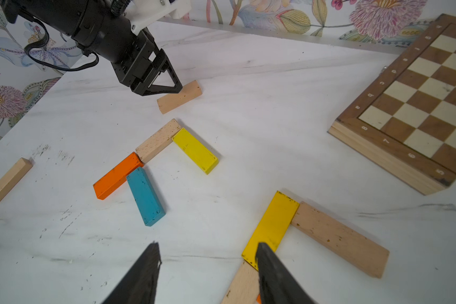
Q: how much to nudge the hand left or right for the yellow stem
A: Estimate: 83 mm to the right.
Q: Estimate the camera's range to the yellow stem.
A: 220 mm, roughly.
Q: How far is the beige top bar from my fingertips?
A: Around 186 mm to the beige top bar.
